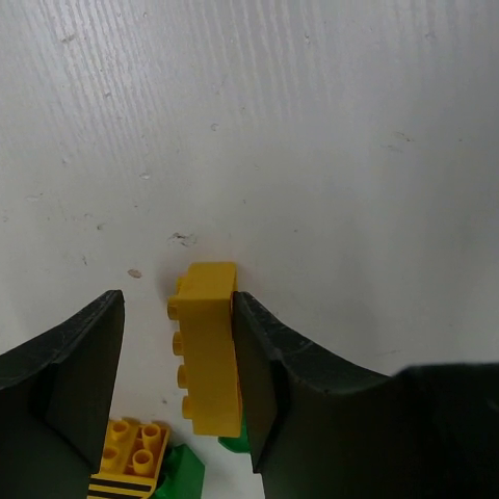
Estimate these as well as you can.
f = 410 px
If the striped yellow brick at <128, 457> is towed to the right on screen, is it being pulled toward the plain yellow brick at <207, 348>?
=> yes
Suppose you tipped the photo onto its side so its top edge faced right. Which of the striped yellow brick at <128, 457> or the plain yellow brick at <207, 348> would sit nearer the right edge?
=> the plain yellow brick
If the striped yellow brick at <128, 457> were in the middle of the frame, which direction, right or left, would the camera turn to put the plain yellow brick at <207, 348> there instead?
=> right
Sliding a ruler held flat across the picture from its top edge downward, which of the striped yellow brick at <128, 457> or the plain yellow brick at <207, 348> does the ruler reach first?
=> the plain yellow brick
